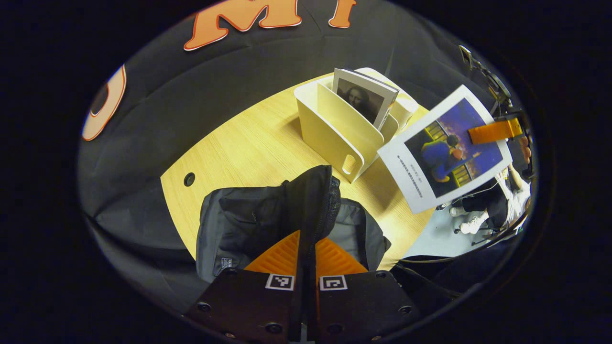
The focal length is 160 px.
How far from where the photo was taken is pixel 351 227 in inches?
13.14

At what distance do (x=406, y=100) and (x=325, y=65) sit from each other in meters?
0.43

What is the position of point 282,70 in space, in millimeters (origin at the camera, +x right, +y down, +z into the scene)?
(-85, -463, 457)

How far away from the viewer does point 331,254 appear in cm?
9.7

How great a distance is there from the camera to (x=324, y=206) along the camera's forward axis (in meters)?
0.14

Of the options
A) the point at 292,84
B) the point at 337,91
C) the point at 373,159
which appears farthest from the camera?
the point at 292,84

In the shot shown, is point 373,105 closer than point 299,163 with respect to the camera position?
Yes

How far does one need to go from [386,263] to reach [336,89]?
0.56 meters

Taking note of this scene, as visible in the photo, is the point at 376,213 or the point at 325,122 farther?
the point at 376,213

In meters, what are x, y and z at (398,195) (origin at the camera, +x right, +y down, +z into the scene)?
(0.274, 0.067, 0.388)

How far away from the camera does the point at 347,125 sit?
1.211 feet

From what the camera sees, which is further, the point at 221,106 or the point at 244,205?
the point at 221,106

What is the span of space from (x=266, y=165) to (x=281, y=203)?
0.522 feet

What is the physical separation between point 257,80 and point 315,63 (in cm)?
28.9

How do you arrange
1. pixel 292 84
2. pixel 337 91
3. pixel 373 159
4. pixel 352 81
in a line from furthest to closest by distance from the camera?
pixel 292 84, pixel 373 159, pixel 337 91, pixel 352 81

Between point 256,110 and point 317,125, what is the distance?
1.160 feet

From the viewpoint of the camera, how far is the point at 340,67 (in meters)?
0.61

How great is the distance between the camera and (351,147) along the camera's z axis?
0.28 m

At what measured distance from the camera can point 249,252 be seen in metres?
0.28

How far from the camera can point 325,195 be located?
0.465 feet

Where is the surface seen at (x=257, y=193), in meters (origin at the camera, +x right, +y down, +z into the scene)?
(-0.113, 0.049, 0.351)

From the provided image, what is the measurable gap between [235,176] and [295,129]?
10.30 inches

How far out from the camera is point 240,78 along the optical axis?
0.38 m
